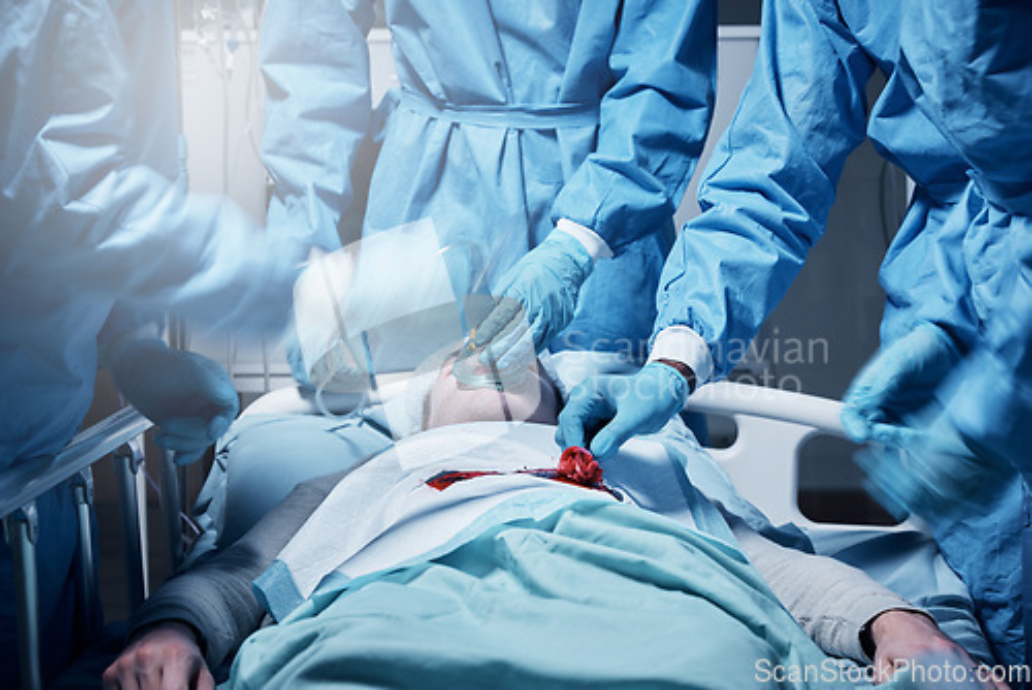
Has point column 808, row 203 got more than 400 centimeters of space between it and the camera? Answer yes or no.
No.
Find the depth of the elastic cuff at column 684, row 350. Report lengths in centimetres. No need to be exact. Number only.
164
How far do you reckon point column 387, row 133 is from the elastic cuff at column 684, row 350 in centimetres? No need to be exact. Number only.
60
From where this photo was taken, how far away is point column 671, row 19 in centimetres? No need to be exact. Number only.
190
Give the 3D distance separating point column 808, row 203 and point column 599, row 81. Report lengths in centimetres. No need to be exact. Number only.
39
